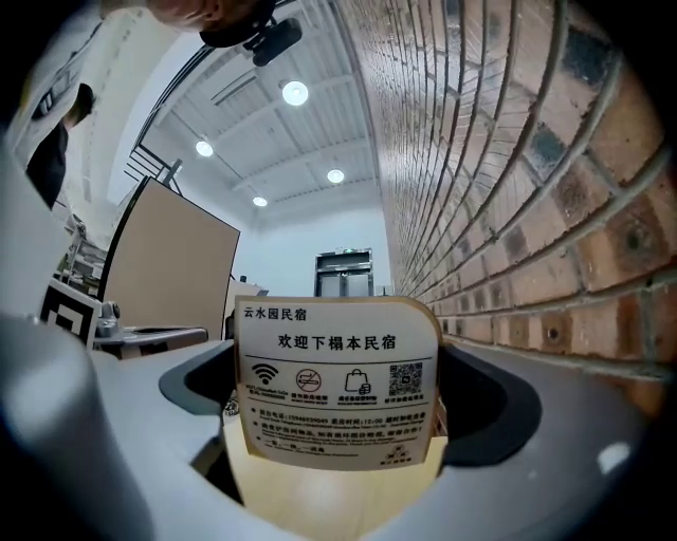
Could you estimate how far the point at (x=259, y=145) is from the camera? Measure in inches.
~148.0 in
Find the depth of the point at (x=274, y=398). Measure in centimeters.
~6.8 cm
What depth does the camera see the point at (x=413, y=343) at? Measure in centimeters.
~6.9 cm
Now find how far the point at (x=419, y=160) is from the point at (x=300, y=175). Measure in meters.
~5.596 m
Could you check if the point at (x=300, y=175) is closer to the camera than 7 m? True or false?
True
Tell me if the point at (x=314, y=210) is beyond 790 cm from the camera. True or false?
False
